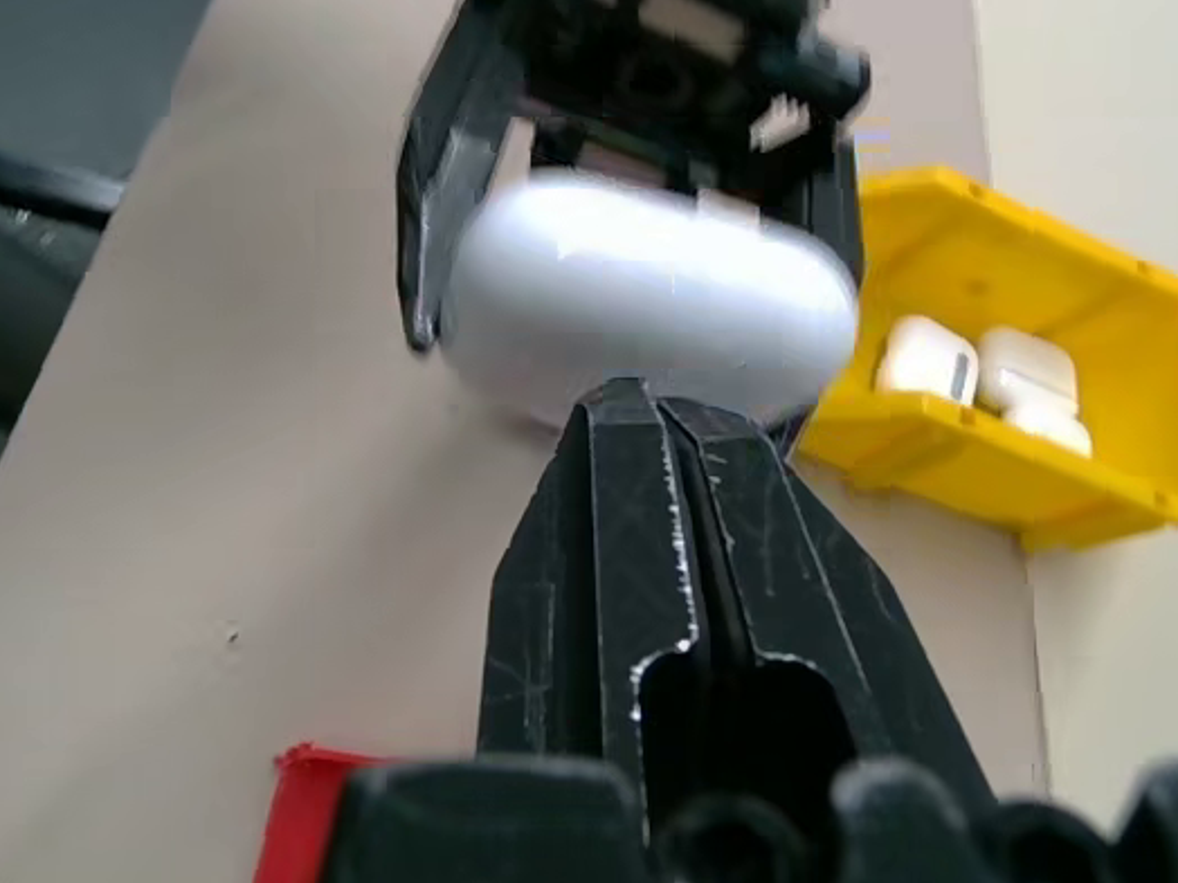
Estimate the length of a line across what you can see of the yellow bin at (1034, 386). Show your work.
Real span ≈ 12.3 cm
Edge pixels: (988, 519), (1088, 237)
Span in pixels = √((1088 - 988)² + (519 - 237)²) = 299 px
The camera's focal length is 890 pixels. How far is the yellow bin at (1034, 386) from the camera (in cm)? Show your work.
Depth = focal length · real span / span in pixels = 890 · 12.3 / 299 = 36.6 cm
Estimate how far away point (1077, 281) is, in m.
0.371
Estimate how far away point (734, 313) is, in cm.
11.7
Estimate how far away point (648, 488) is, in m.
0.068
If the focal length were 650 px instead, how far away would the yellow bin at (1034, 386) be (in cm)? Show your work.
Depth = focal length · real span / span in pixels = 650 · 12.3 / 299 = 26.7 cm
